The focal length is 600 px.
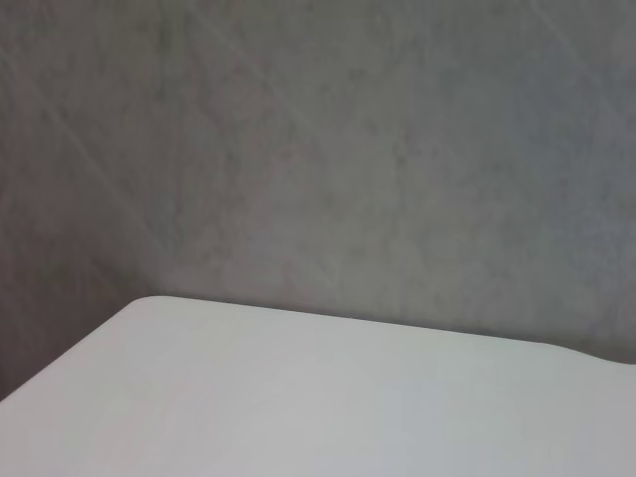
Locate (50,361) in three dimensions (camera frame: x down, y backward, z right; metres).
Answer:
(0.128, -0.649, -0.277)

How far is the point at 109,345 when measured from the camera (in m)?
0.506

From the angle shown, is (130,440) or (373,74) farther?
(373,74)

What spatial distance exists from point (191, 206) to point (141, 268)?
0.085m

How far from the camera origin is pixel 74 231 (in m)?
0.603

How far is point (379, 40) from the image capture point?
0.517 meters

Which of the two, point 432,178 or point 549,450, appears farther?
point 432,178

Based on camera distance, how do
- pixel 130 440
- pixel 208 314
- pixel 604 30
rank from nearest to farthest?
pixel 130 440 → pixel 604 30 → pixel 208 314

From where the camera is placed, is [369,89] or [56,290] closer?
[369,89]

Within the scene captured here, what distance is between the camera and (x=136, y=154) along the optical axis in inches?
22.56

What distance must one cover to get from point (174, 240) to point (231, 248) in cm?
5.7

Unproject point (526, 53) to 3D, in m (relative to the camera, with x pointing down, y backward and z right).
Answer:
(-0.155, -0.503, 0.177)

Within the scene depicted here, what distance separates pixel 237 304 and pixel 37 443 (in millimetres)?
254

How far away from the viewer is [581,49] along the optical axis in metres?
0.496

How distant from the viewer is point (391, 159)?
0.539 meters

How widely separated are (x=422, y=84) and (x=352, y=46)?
6.9 centimetres

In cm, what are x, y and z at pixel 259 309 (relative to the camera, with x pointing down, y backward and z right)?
(6.7, -59.1, -5.0)

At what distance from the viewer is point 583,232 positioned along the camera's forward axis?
20.86 inches

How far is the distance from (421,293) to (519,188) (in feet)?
0.420

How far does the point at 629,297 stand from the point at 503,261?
0.112 meters

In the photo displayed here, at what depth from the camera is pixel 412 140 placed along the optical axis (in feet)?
1.746

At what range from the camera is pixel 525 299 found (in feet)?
1.811

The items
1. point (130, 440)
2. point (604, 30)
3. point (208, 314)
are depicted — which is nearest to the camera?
point (130, 440)
